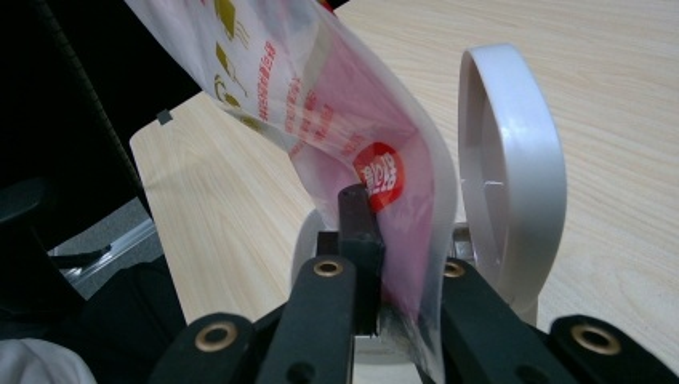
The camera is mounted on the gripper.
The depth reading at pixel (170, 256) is 34.8 cm.
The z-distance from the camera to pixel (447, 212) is 6.3 cm.
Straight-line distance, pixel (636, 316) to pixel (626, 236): 5.5 cm.
